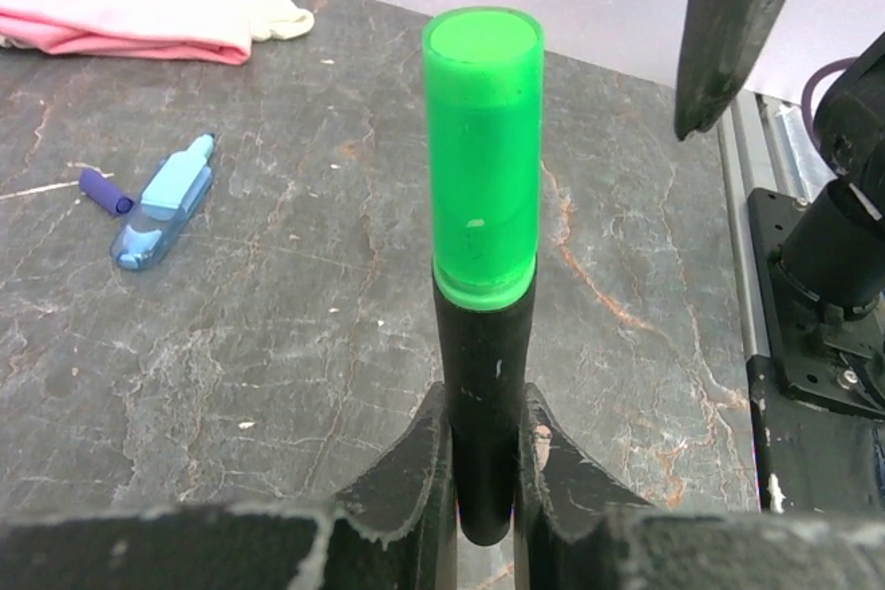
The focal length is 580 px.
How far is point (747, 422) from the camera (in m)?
0.292
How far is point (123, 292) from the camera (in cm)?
26.8
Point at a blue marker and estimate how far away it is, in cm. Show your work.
Location: (173, 194)
Endpoints: (147, 187), (190, 217)
Apparent size = √((190 − 147)² + (217 − 187)²) = 52 px
True size ≈ 2.6 cm
Depth = focal length × true size ÷ apparent size = 580 × 2.6 ÷ 52 = 29.0 cm
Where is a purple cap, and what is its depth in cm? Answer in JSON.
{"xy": [98, 187], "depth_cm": 29.8}
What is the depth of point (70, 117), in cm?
34.6
